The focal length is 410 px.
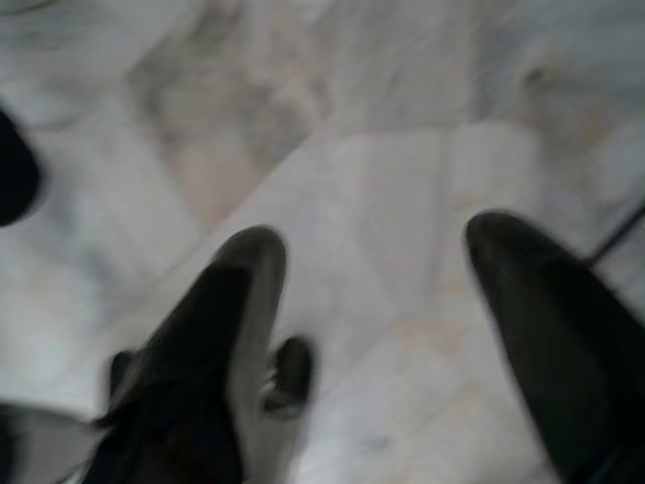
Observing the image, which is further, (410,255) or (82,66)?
(82,66)

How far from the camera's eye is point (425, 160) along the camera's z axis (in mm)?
661

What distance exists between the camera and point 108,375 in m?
0.629

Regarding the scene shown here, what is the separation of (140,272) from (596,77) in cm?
100.5

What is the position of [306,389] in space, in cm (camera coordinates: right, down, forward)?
(-2.5, 23.2, 61.9)

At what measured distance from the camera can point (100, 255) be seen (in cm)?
65.6

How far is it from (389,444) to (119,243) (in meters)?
0.538

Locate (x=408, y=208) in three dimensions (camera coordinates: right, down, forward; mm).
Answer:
(138, -49, 651)

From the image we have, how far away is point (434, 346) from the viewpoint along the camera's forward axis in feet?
2.083

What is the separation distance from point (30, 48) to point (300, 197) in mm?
736

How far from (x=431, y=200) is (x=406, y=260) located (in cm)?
10.7

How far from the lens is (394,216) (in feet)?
2.135

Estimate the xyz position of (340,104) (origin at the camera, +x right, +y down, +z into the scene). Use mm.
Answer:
(28, -223, 668)

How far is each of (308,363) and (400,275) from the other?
20.0 centimetres

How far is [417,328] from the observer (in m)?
0.637

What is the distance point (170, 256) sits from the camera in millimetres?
651

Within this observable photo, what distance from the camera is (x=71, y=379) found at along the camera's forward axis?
63.6cm

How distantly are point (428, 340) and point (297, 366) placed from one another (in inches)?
8.25

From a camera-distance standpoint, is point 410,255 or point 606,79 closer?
point 410,255

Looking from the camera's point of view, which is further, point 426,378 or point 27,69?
point 27,69

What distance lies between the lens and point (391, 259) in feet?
2.118
